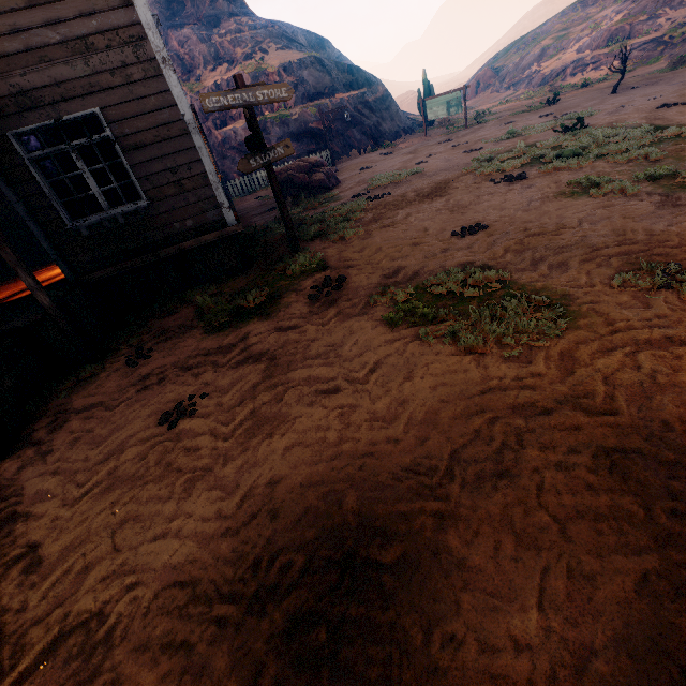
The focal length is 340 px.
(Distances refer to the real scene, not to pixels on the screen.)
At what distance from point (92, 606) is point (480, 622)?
2.37 metres

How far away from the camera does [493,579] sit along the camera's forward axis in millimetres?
1836

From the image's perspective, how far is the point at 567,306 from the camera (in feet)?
12.1

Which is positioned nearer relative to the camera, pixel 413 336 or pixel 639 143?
pixel 413 336

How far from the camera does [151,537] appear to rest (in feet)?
8.34

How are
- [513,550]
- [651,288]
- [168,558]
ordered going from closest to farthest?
[513,550] → [168,558] → [651,288]

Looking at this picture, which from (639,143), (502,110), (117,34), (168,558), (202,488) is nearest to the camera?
(168,558)

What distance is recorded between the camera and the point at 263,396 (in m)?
3.60

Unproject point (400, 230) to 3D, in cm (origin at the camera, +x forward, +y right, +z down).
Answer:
(707, 118, -231)

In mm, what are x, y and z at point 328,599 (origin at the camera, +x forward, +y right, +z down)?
(1913, -81, 1432)

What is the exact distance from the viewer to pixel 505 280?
4.48m

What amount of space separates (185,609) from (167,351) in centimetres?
388

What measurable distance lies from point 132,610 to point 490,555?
2.20 metres

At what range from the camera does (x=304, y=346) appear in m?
4.28

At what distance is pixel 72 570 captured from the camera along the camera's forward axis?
248cm

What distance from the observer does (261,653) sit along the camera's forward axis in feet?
5.86

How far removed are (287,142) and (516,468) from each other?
6.83 m

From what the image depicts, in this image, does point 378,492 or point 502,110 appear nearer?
point 378,492

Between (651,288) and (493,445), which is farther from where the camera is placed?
(651,288)

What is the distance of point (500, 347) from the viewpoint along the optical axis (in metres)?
3.40

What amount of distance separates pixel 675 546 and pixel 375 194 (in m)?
10.9

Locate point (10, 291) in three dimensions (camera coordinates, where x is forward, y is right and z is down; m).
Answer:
(7.62, -7.40, -1.16)

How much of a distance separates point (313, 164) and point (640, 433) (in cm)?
1491
